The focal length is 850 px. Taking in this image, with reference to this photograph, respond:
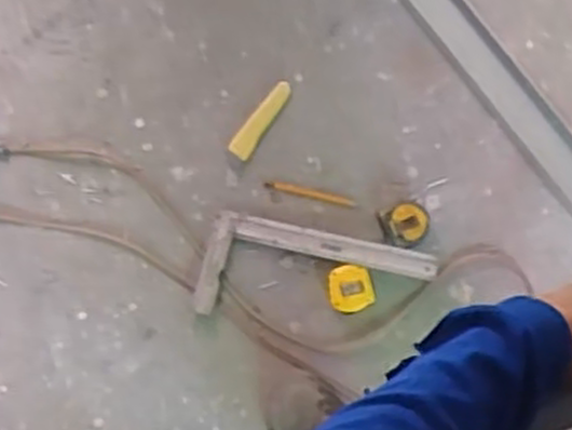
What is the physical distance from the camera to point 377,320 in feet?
3.987

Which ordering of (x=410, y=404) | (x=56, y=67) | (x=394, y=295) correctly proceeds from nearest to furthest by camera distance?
(x=410, y=404)
(x=394, y=295)
(x=56, y=67)

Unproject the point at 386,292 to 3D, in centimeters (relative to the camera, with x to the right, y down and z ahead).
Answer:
(14.7, 11.2, 122.1)

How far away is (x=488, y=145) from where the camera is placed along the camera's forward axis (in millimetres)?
1263

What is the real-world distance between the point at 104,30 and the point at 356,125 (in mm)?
424

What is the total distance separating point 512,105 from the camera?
1.251m

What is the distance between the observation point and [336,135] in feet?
4.227

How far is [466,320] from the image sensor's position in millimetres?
440

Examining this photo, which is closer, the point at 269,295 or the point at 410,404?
the point at 410,404

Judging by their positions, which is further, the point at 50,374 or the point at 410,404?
the point at 50,374

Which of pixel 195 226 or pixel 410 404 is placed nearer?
pixel 410 404

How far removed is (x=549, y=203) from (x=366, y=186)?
10.73 inches

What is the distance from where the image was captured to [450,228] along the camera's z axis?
4.037 ft

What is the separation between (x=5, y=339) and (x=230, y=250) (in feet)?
1.180

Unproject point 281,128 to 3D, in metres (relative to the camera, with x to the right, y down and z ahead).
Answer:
(-0.006, -0.131, 1.302)

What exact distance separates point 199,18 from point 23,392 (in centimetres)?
63.3

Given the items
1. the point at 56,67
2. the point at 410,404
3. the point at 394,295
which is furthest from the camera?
the point at 56,67

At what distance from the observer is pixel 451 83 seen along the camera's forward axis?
128.8cm

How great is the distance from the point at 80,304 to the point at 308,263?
1.137ft

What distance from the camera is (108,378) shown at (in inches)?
50.21

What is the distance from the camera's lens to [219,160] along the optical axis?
4.293 feet

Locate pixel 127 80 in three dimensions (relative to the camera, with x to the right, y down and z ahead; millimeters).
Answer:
(-244, -208, 1360)

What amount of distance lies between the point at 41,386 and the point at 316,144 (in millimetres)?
544
